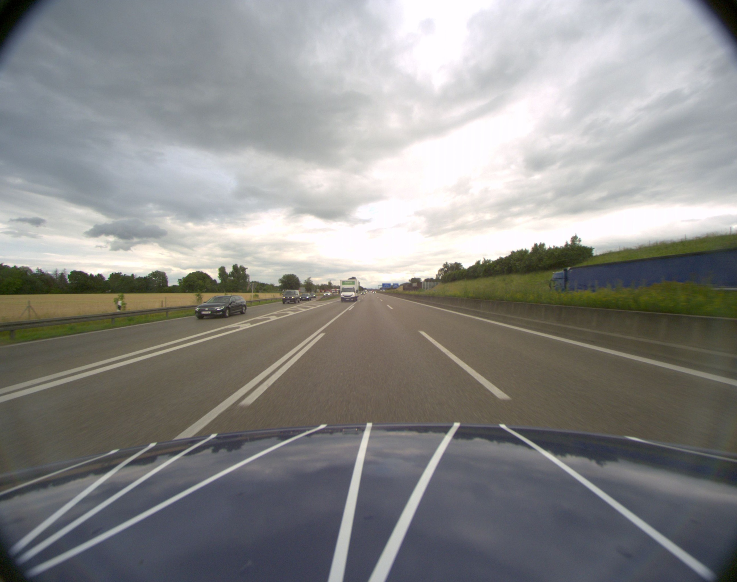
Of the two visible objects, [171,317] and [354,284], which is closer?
[171,317]

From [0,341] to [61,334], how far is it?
2.02 meters

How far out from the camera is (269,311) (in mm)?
22552

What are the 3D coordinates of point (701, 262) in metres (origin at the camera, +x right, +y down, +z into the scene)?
(19.63, -1.84, 15.32)

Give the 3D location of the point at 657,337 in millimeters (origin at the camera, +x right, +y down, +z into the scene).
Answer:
(6107, 932, 5489)

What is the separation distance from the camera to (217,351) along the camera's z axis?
25.1 ft

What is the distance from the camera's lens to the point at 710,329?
469 centimetres

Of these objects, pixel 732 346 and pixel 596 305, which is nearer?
pixel 732 346

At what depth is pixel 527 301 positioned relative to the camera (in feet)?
35.6

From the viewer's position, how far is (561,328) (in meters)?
8.33

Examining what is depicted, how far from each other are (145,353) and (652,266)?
28.3 metres

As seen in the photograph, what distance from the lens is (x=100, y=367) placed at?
20.2 ft

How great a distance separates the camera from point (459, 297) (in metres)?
19.3

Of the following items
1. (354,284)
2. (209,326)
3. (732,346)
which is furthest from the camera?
(354,284)

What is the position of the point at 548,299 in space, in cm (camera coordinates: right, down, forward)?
(661, 21, 957)

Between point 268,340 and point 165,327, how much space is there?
8032mm

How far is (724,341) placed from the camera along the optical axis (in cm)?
449

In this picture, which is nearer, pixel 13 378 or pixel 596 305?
pixel 13 378

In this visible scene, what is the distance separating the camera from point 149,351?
25.6ft

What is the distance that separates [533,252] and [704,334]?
71.4m

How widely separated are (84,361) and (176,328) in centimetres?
635

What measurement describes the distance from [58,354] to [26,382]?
11.5ft

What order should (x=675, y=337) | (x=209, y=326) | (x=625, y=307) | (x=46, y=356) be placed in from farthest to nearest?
(x=209, y=326)
(x=46, y=356)
(x=625, y=307)
(x=675, y=337)
